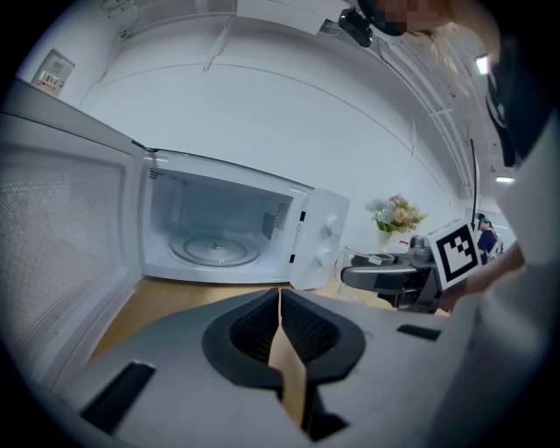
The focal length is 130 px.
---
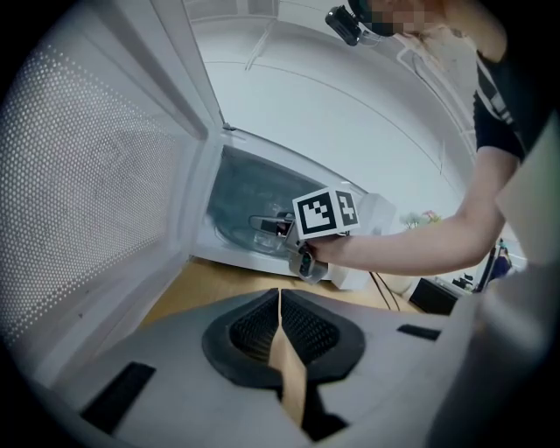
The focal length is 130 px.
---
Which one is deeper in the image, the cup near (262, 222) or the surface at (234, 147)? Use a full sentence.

From the camera's viewpoint, the farther of the surface at (234, 147) and the cup near (262, 222) is the cup near (262, 222).

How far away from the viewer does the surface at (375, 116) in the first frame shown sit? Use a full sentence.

Judging by eye, the surface at (375, 116) in the first frame shown is 108.9 centimetres from the camera.

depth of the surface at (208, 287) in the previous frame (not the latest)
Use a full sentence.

The distance from the camera to the surface at (208, 287) in the previous frame (not the latest) comes out to 25.2 centimetres.

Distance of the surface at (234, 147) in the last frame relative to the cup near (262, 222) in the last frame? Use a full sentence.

In the real scene, the cup near (262, 222) in the last frame and the surface at (234, 147) in the last frame are separated by 14.3 centimetres, point to point.

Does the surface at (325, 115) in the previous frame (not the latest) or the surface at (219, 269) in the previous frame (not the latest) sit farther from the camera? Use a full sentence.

Ranking the surface at (325, 115) in the previous frame (not the latest) and the surface at (219, 269) in the previous frame (not the latest) by depth, the farther comes out as the surface at (325, 115) in the previous frame (not the latest).

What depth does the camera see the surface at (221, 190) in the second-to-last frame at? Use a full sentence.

The surface at (221, 190) in the second-to-last frame sits 45.5 centimetres from the camera.

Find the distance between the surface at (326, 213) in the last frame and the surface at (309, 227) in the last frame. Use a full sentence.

From the surface at (326, 213) in the last frame to the surface at (309, 227) in the last frame it is 3.2 centimetres.

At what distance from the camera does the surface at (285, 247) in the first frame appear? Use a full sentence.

Relative to the camera, the surface at (285, 247) in the first frame sits at a depth of 29.6 centimetres.

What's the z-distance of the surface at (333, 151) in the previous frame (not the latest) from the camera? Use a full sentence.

The z-distance from the camera to the surface at (333, 151) in the previous frame (not the latest) is 103.8 centimetres.

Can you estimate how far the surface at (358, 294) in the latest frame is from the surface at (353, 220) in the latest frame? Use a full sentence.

The vector from the surface at (353, 220) in the latest frame to the surface at (358, 294) in the latest frame has a length of 26.2 centimetres.

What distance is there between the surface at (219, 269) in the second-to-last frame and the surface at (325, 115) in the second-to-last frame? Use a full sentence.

The segment joining the surface at (219, 269) in the second-to-last frame and the surface at (325, 115) in the second-to-last frame has a length of 142.0 centimetres.

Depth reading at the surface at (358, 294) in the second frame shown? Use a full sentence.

The estimated depth of the surface at (358, 294) in the second frame shown from the camera is 31.0 centimetres.

